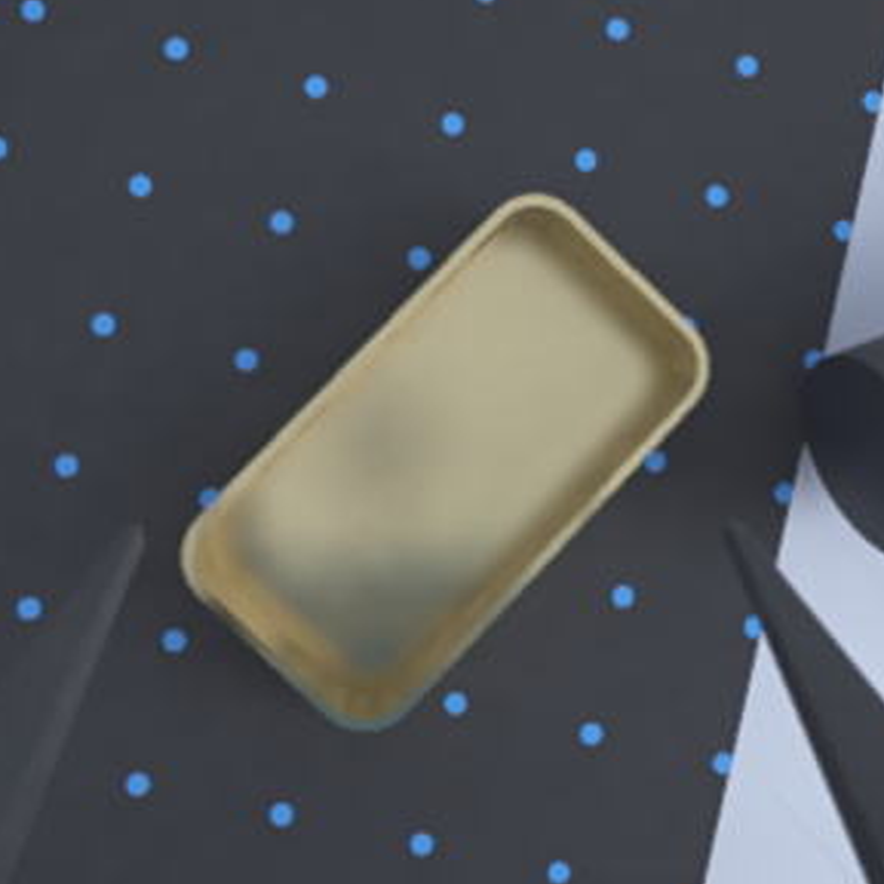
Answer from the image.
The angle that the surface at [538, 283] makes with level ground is 0°.
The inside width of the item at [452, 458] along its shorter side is 50 millimetres.
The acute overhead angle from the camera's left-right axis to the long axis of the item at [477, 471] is 46°.
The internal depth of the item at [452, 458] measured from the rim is 15 millimetres.
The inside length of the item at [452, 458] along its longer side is 98 millimetres.
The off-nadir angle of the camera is 4°.
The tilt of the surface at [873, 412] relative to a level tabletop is 90°.
